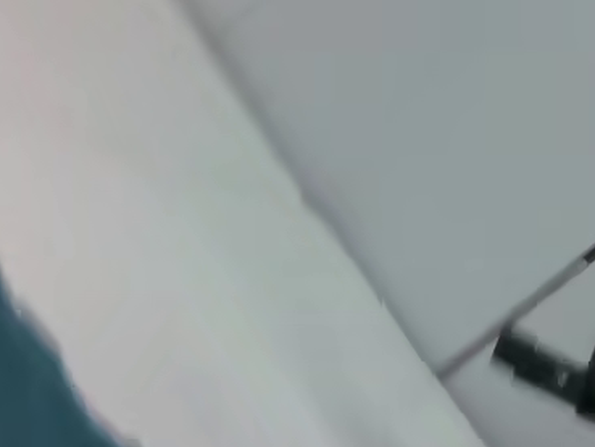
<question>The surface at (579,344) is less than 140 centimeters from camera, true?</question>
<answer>Yes.</answer>
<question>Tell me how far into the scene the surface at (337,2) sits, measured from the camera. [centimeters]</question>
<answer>About 89.9 centimeters.</answer>
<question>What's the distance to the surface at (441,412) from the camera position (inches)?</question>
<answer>About 30.3 inches.</answer>
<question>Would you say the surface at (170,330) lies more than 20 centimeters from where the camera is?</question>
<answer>Yes.</answer>
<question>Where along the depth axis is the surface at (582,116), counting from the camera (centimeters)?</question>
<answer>About 79.3 centimeters.</answer>
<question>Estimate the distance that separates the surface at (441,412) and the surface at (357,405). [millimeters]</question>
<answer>About 161 millimeters.</answer>
